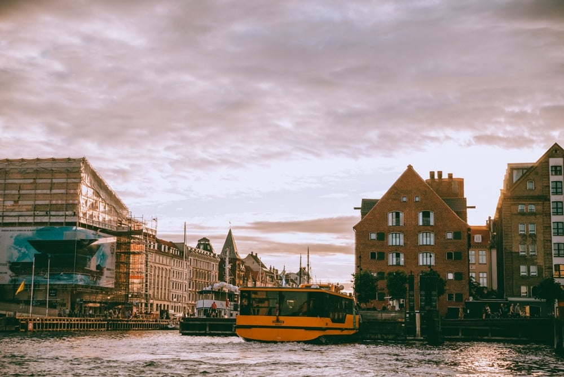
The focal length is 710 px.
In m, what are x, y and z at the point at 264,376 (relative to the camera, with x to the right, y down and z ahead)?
(-0.73, 7.94, 30.00)

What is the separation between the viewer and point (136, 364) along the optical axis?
34.4 m

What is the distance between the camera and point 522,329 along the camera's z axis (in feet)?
230

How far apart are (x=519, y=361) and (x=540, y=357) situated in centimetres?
406

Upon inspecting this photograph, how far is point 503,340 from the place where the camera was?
6994cm

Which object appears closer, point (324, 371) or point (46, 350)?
point (324, 371)

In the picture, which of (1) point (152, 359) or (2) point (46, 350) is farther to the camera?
(2) point (46, 350)

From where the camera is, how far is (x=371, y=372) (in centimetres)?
3328

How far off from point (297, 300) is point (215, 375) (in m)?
19.8

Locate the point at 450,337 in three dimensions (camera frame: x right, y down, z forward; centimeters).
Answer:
(1727, 1522, 7250)

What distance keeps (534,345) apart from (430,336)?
9.62 metres

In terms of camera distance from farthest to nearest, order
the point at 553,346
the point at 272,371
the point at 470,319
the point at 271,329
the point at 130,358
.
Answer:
the point at 470,319 → the point at 553,346 → the point at 271,329 → the point at 130,358 → the point at 272,371

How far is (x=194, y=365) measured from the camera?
34156mm

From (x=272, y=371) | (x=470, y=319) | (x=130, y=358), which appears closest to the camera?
(x=272, y=371)

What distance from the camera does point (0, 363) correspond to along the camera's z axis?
113 feet

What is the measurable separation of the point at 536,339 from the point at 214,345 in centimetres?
3575

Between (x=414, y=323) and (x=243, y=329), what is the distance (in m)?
27.4

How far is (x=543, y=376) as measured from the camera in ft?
109

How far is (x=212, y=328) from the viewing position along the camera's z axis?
2820 inches

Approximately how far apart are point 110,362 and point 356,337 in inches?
1354

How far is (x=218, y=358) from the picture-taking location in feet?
127

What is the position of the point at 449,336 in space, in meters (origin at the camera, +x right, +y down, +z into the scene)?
(17.24, 15.23, 73.12)

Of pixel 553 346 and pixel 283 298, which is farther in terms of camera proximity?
pixel 553 346
